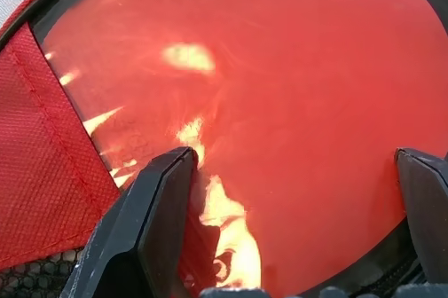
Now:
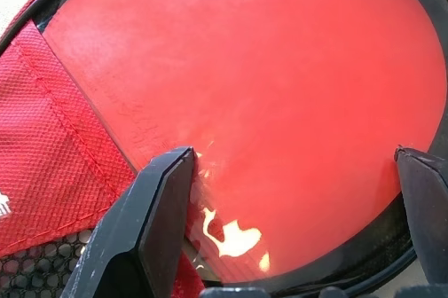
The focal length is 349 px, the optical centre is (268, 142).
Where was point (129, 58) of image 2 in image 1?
[127, 70]
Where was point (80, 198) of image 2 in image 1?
[65, 216]
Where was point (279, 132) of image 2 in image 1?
[274, 158]
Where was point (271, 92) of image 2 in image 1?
[270, 114]
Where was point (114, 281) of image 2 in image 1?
on the gripper
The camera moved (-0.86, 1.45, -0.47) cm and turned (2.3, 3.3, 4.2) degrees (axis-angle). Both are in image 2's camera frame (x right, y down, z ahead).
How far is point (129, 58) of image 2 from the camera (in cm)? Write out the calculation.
Same point in image 1: (127, 70)
Lens distortion: small
With the camera's turn undone = (127, 70) rotated by (-2.3, -3.3, -4.2) degrees = (100, 94)
Parallax in y = 94 − 58 = 36 px
Pixels from centre = 94 − 142 = -48 px
Depth = (focal length × move down − pixels from centre × move ahead) / parallax = (349 × 1.45 − (-48) × (-0.47)) / 36 = (506.05 − 22.56) / 36 = 483.49 / 36 = 13.4 cm
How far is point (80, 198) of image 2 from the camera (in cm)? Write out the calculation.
Same point in image 1: (65, 216)
Lens distortion: small
With the camera's turn undone = (65, 216) rotated by (-2.3, -3.3, -4.2) degrees = (42, 250)
Parallax in y = 250 − 198 = 52 px
Pixels from centre = 250 − 142 = 108 px
Depth = (focal length × move down − pixels from centre × move ahead) / parallax = (349 × 1.45 − 108 × (-0.47)) / 52 = (506.05 − (-50.76)) / 52 = 556.81 / 52 = 10.7 cm
